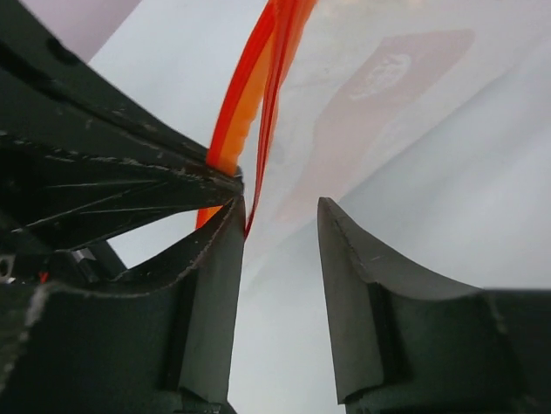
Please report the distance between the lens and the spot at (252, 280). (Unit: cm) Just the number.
35.1
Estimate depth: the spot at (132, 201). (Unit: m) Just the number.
0.115
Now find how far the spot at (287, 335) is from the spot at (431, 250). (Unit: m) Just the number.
0.157
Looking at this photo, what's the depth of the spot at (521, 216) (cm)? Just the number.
28.2
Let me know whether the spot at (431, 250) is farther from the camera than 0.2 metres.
yes
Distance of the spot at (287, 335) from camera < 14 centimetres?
no
